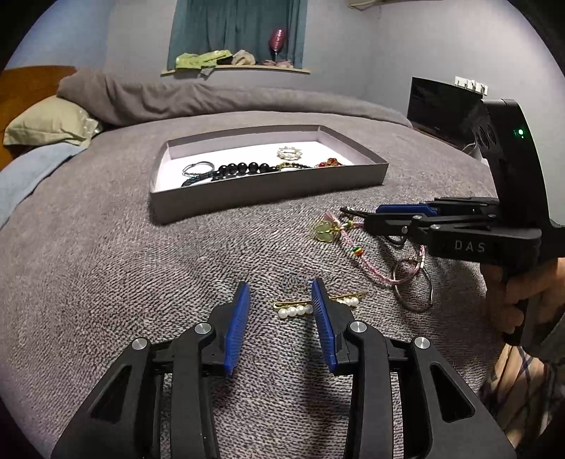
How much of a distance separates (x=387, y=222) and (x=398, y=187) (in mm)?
148

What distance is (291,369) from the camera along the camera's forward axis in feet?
0.346

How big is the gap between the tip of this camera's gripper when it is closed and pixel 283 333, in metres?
0.027

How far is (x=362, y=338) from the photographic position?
6.9cm

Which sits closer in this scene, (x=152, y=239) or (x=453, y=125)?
(x=152, y=239)

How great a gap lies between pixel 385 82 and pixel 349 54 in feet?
2.225

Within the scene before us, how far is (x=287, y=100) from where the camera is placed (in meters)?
0.830

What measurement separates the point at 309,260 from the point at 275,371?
7.8 cm

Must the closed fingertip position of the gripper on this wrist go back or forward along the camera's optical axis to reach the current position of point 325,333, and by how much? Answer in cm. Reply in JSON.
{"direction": "back", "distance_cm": 5.0}

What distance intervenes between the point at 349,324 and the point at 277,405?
65 mm

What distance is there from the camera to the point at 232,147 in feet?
1.147

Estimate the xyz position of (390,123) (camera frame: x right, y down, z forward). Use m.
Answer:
(0.566, -0.575, 0.935)

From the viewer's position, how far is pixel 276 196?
0.721 feet

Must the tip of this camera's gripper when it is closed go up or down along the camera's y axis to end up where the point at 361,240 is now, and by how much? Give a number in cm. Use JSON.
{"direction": "up", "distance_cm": 2.9}

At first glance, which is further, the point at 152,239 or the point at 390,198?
the point at 390,198

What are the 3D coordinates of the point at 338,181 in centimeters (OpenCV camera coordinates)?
(6.5, -6.0, 24.2)

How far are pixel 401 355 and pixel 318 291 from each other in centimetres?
5.3

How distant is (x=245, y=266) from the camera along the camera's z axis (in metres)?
0.142

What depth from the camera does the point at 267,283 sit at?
134 millimetres

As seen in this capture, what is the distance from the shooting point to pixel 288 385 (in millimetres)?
99

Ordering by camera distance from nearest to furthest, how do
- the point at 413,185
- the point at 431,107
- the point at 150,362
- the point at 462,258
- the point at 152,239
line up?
1. the point at 150,362
2. the point at 462,258
3. the point at 152,239
4. the point at 413,185
5. the point at 431,107

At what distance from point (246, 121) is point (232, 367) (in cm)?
68.1

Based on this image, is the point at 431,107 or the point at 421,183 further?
the point at 431,107

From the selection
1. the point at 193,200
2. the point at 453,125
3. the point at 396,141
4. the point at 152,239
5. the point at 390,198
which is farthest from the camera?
the point at 453,125

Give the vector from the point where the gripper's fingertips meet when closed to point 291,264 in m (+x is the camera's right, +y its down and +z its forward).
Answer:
(0.006, -0.014, 0.016)

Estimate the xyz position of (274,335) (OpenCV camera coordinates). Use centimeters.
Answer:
(-0.4, 5.9, 11.6)

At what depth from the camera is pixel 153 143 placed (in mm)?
428
